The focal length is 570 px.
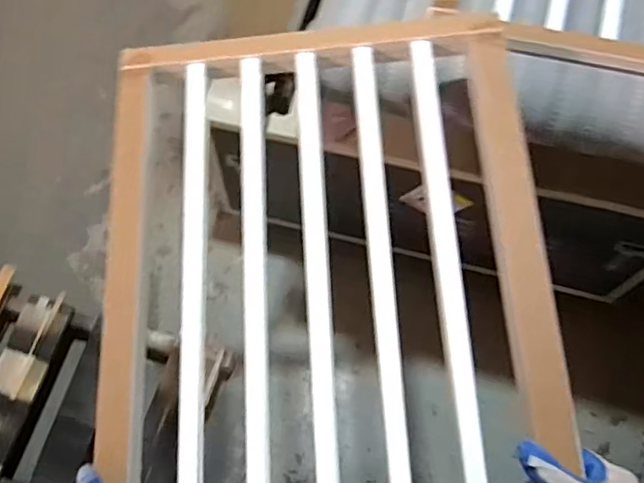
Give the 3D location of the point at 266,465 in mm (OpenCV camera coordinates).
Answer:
(-56, 225, 549)

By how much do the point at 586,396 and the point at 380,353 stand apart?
140.1 centimetres

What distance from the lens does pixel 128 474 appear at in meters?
0.538

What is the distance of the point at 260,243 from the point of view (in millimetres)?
641

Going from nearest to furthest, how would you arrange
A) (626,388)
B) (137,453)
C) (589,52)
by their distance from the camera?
1. (137,453)
2. (589,52)
3. (626,388)

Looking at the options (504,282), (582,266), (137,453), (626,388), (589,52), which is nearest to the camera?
(137,453)

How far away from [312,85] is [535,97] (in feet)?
1.038

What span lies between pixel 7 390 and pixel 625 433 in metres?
1.657

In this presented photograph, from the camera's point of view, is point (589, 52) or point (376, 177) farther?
point (589, 52)

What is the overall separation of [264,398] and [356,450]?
106mm

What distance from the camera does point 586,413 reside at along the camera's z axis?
1.624m

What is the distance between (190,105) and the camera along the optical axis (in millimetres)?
724

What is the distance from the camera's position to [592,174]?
1.269 metres

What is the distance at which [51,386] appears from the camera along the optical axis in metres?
1.513

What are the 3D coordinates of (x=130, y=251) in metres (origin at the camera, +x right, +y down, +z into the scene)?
(-0.215, 0.012, 0.621)

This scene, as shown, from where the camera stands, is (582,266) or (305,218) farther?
(582,266)

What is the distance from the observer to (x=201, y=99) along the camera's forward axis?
734mm

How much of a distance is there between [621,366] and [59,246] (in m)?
1.778

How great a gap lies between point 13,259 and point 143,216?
1.425 metres

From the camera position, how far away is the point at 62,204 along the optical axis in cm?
187.4

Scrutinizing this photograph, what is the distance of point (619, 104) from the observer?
0.838 m

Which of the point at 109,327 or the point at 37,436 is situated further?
the point at 37,436

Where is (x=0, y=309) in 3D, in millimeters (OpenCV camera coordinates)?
(-965, 202, 1608)
